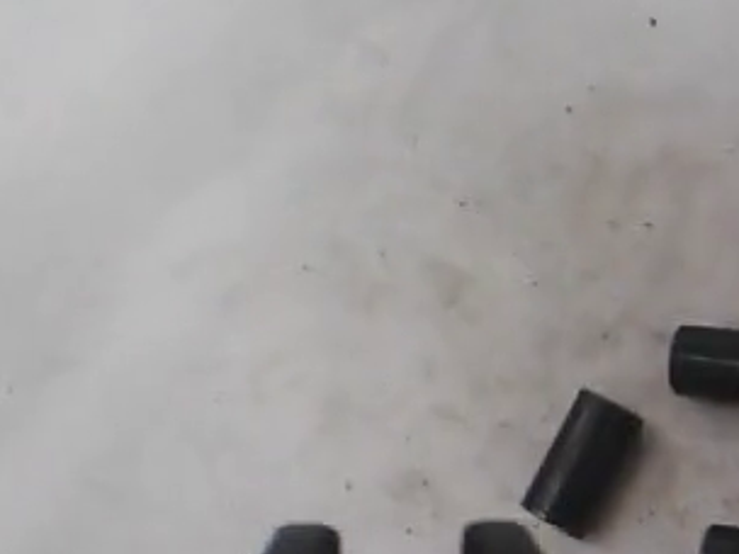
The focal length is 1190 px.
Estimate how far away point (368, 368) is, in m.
0.352
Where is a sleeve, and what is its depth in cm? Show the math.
Location: (584, 460)
Opposite edges: (553, 523), (617, 403)
Span in the image = √((617 − 553)² + (523 − 403)²) = 136 px
Physical span ≈ 3.4 cm
Distance from the camera = focal length × physical span ÷ span in the image = 1190 × 3.4 ÷ 136 = 29.8 cm
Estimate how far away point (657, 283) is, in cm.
31.7
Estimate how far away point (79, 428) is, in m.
0.398
